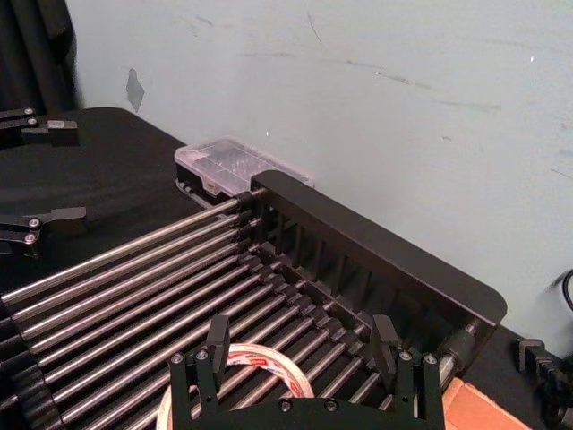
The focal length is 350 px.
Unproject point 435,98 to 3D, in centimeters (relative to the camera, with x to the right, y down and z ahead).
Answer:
(11.7, -9.8, 28.1)

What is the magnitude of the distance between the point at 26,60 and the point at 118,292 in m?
0.729

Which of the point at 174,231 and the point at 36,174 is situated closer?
the point at 174,231

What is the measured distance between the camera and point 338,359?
26.4 centimetres

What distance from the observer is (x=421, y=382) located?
0.149 meters

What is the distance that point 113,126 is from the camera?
0.612 metres

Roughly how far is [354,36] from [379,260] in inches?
7.97

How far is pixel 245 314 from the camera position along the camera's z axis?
290mm

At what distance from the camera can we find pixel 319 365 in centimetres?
24.8

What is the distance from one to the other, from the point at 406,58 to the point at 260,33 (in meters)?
0.178

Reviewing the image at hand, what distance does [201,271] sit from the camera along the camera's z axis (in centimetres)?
31.5

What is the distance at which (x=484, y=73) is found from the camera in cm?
25.0

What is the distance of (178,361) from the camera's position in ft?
0.496

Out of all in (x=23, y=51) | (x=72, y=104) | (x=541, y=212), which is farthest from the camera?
(x=72, y=104)

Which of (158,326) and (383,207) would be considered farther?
(383,207)

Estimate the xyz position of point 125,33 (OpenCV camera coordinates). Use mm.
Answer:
(-276, -316, 592)

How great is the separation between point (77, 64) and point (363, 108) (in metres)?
0.769

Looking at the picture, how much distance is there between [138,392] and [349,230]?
17.8 cm

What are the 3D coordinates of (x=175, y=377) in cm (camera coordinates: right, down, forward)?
(-4.8, 6.6, 14.7)

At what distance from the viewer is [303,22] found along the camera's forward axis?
0.343m

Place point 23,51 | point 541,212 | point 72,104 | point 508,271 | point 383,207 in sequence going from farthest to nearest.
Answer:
1. point 72,104
2. point 23,51
3. point 383,207
4. point 508,271
5. point 541,212

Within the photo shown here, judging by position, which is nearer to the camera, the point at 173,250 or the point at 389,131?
the point at 173,250

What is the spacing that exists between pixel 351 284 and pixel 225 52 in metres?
0.331
